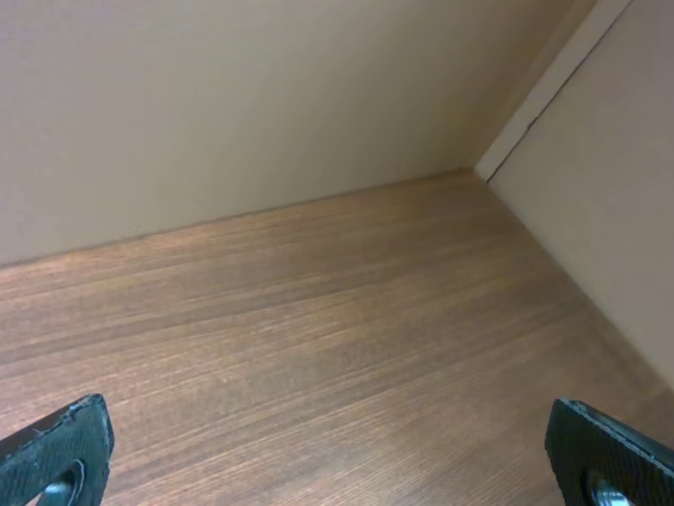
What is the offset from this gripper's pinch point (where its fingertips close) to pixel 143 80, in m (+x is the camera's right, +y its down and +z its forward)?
(-0.146, -0.164, 0.247)

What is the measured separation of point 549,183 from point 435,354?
32.7cm

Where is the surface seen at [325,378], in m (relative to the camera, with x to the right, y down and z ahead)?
(-0.011, 0.121, 0.439)

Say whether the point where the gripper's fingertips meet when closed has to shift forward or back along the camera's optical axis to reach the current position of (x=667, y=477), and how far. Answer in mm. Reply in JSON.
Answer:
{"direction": "back", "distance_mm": 32}

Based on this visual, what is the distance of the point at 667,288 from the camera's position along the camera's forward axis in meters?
0.54

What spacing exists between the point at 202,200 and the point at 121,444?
243 mm

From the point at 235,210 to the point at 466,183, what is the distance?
1.208 feet

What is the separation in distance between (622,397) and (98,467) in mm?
583

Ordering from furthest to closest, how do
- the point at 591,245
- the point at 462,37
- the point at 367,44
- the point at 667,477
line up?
the point at 591,245 → the point at 462,37 → the point at 367,44 → the point at 667,477

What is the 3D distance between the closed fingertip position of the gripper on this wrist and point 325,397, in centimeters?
34.8

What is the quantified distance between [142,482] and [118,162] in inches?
10.23

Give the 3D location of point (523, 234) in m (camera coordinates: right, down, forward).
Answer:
(0.270, -0.028, 0.658)

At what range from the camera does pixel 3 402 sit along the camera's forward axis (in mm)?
358

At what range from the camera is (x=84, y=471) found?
85mm

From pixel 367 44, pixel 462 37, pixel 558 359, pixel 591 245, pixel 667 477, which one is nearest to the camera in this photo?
pixel 667 477

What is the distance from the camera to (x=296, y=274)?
19.99 inches

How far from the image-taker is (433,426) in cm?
43.7

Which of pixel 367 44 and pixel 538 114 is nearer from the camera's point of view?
pixel 367 44

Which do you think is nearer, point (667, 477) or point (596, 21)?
point (667, 477)

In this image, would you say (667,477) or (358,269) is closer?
(667,477)

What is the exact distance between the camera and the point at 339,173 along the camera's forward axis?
56.5cm

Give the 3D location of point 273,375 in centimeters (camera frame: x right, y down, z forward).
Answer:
(-6.0, 11.5, 42.8)

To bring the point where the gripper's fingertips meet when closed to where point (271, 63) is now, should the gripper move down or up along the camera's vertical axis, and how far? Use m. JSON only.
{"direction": "up", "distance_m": 0.196}

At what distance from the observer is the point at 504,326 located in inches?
21.20

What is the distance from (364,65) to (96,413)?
1.373 feet

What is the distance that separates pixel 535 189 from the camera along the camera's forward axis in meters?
0.67

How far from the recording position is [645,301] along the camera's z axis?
56.7 centimetres
